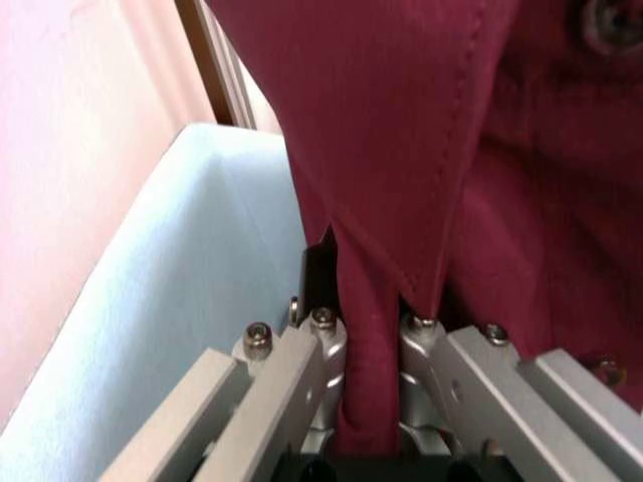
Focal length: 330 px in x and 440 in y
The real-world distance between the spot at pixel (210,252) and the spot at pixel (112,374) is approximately 8.3 inches.
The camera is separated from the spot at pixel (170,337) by 17.8 inches.
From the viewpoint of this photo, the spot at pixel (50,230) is 16.9 inches away.
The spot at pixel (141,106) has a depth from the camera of 23.9 inches.
